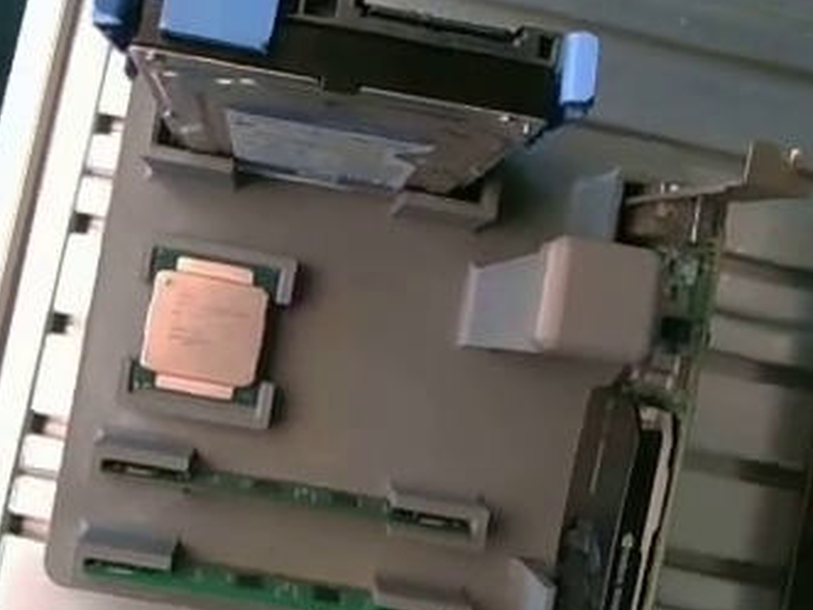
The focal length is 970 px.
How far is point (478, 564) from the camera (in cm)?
36.9
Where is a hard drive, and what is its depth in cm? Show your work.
Location: (317, 86)
Edge pixels: (109, 36), (547, 130)
Span in pixels = sqrt((547 - 109)**2 + (130 - 36)**2) = 448 px
Actual span ~ 10.9 cm
Distance = focal length * actual span / span in pixels = 970 * 10.9 / 448 = 23.6 cm
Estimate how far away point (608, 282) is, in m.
0.237
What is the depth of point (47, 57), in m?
0.382
